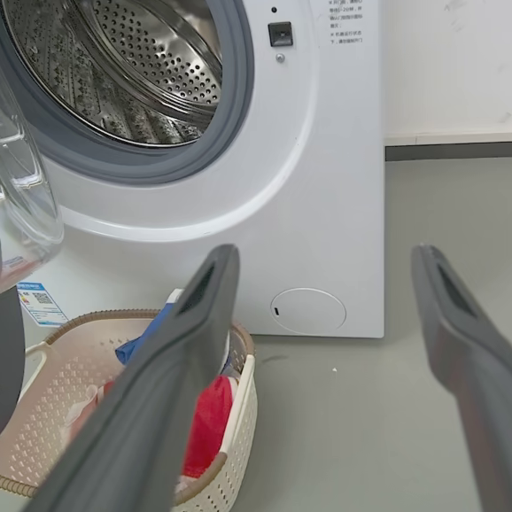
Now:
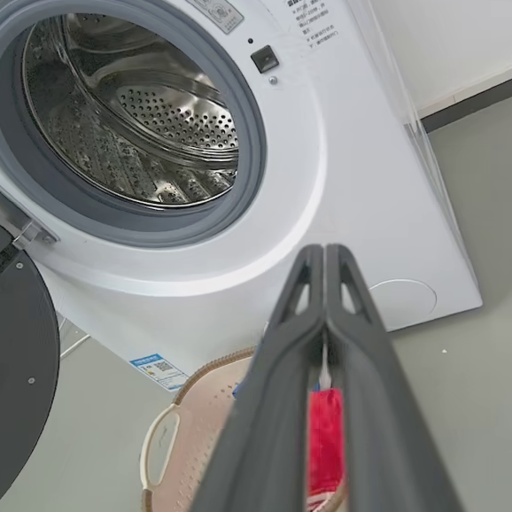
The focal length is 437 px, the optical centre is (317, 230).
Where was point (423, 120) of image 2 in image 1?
[386, 149]
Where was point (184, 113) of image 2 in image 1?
[157, 47]
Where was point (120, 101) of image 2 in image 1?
[94, 6]
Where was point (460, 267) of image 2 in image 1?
[379, 298]
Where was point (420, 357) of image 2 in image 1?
[310, 369]
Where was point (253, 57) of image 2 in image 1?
[270, 26]
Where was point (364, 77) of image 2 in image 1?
[368, 92]
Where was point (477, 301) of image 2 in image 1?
[379, 333]
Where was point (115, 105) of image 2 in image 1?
[86, 8]
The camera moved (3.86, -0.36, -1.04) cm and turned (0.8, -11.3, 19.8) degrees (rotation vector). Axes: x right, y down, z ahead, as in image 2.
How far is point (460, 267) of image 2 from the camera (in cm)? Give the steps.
Same point in image 1: (379, 298)
Lens distortion: small
With the camera's turn undone = (379, 298) rotated by (-0.8, 11.3, -19.8) degrees = (491, 266)
Disparity in x = 491 - 460 = 31 px
Pixels from centre = 491 - 317 = 174 px
Depth = (focal length * move right - pixels from centre * move ahead) / disparity = (437 * 3.86 - 174 * (-1.04)) / 31 = (1686.82 - (-180.96)) / 31 = 1867.78 / 31 = 60.3 cm
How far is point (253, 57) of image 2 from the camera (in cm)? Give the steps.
Same point in image 1: (270, 26)
Lens distortion: small
With the camera's turn undone = (270, 26) rotated by (-0.8, 11.3, -19.8) degrees = (291, 49)
Disparity in x = 291 - 253 = 38 px
Pixels from centre = 291 - 317 = -26 px
Depth = (focal length * move right - pixels from centre * move ahead) / disparity = (437 * 3.86 - (-26) * (-1.04)) / 38 = (1686.82 - 27.04) / 38 = 1659.78 / 38 = 43.7 cm
